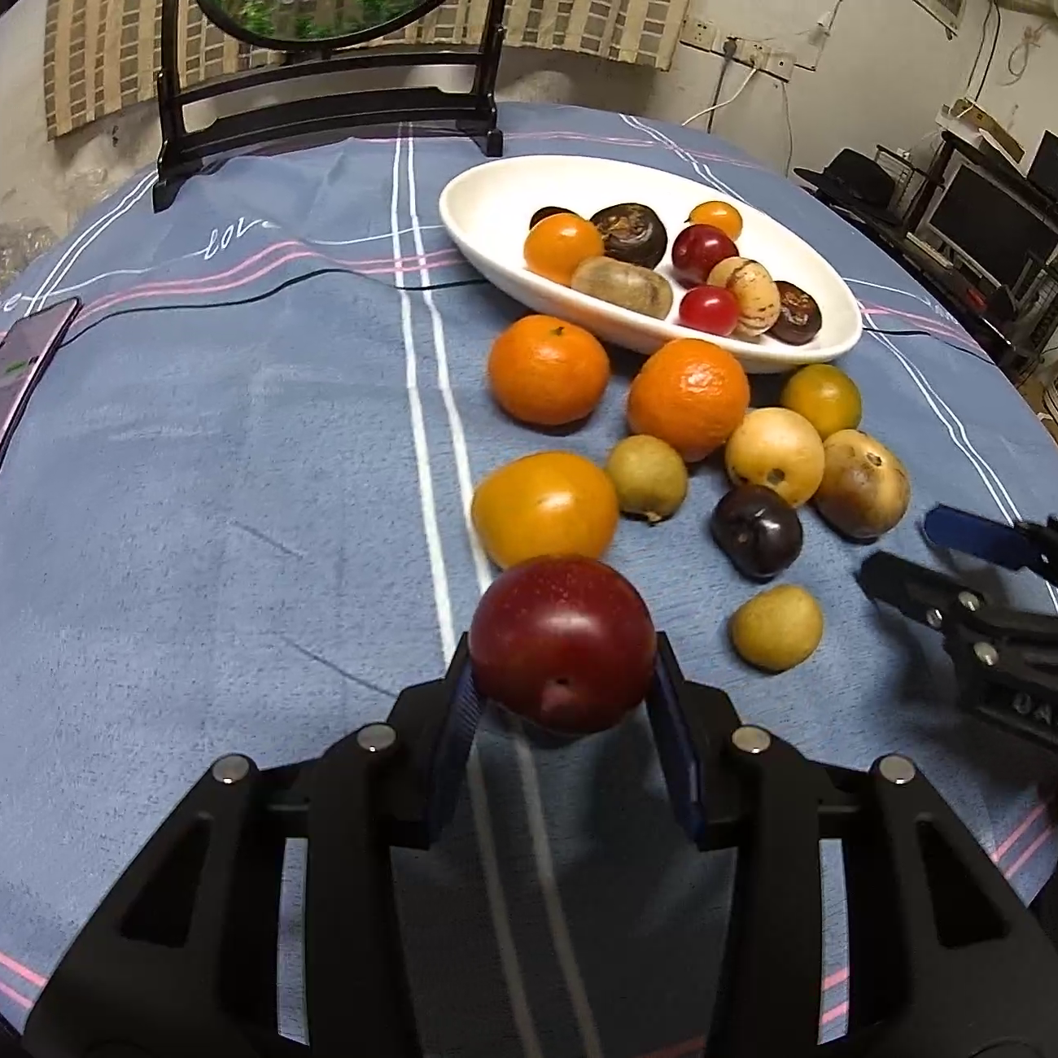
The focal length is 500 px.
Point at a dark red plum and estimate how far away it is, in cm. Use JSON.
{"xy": [561, 640], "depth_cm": 9.2}
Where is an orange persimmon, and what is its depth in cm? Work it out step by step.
Pixel: (544, 505)
Edges: (470, 517), (617, 499)
Span in the image = √((617 - 470)² + (517 - 499)²) = 148 px
Real span ≈ 4.1 cm
Distance from the camera = focal length × real span / span in the image = 500 × 4.1 / 148 = 13.9 cm
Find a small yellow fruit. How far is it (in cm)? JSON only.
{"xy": [775, 627], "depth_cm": 13.0}
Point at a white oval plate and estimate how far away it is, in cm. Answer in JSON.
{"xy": [479, 203], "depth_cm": 25.6}
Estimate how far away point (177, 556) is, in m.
0.126
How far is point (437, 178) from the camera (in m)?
0.335
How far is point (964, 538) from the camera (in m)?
0.166
